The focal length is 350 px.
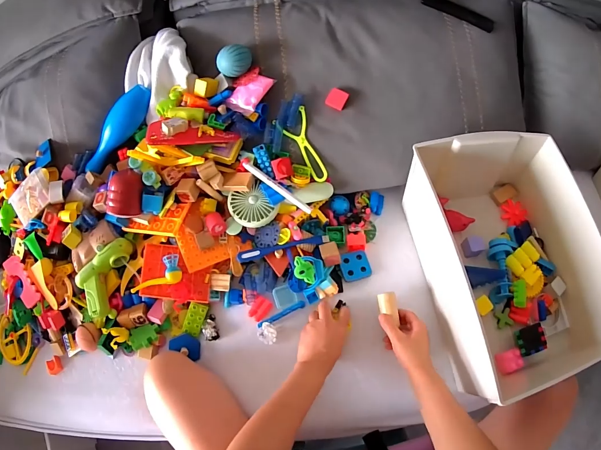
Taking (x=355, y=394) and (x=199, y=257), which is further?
(x=199, y=257)

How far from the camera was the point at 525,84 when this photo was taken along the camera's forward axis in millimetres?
680

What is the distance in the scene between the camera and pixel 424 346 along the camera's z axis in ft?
1.61

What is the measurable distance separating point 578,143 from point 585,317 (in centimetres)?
42.0

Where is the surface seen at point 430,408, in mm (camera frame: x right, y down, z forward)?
(179, 255, 418)

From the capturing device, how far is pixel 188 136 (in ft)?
1.78

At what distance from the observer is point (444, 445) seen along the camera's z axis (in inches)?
14.73

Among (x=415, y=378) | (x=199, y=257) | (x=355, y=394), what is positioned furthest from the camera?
(x=199, y=257)

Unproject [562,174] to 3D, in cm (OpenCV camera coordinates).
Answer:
(46.5, -10.6, 50.1)

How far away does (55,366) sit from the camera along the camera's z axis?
571 millimetres

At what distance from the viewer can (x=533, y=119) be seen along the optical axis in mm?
674

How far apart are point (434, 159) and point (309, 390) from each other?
1.393 ft

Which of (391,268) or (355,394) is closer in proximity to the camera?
(355,394)

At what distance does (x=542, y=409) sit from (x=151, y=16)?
101.7 cm

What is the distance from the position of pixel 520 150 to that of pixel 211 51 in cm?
60.9

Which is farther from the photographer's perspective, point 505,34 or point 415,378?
point 505,34

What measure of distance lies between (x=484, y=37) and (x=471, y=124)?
0.20 meters

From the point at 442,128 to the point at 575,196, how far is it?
0.28m

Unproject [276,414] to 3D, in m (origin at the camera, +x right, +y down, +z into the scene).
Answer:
(-0.033, 0.224, 0.376)

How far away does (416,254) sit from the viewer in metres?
0.63

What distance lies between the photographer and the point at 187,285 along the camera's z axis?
59.5 cm

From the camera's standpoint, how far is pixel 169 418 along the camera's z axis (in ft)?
1.52

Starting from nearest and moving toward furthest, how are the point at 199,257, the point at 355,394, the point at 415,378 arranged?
the point at 415,378
the point at 355,394
the point at 199,257
